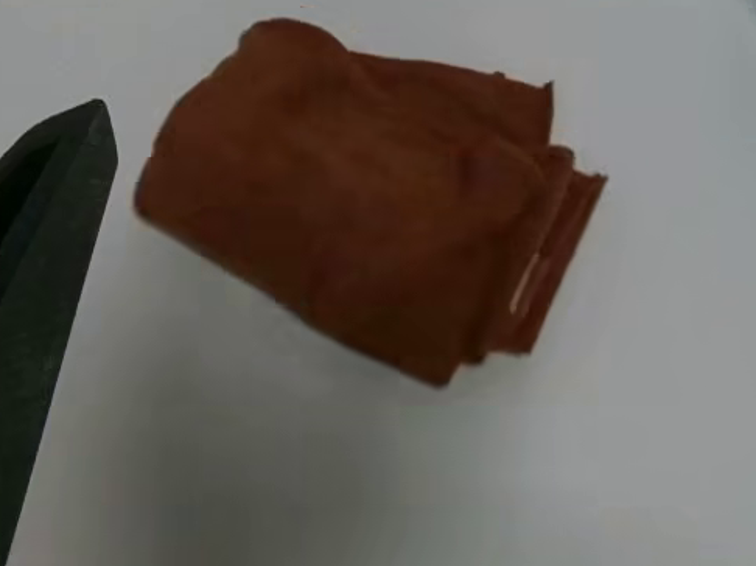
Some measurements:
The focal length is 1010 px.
Would a ruler show the cloth as wider than 0.12 meters?
=> yep
Find the depth of the cloth. (in metres) Roughly is fine.
=> roughly 0.38 meters
